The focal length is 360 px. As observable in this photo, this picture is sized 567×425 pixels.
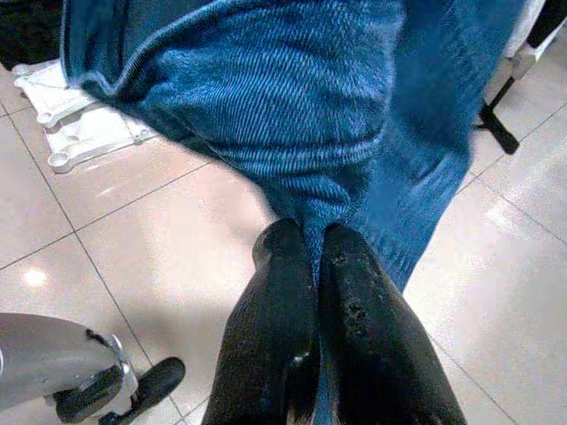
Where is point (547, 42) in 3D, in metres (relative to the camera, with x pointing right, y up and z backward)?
(0.635, 0.397, -0.864)

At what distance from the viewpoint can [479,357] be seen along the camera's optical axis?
2.766 ft

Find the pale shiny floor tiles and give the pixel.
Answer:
[134,238]

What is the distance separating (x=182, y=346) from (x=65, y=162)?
665 millimetres

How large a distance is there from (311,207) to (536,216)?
121.7cm

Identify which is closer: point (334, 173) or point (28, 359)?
point (334, 173)

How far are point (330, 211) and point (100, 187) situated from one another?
110.9 centimetres

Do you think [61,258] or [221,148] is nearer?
[221,148]

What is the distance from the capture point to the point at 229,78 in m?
0.084

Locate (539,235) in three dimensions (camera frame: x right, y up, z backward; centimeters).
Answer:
(73.3, -7.7, -102.3)

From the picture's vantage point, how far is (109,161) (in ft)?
3.639

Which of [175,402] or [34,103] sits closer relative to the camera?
[175,402]

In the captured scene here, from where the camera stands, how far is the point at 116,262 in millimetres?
933

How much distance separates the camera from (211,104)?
0.279 feet

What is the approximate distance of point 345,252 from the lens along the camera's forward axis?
0.248ft

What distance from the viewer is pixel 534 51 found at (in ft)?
2.861

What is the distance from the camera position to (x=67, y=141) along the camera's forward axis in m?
1.120
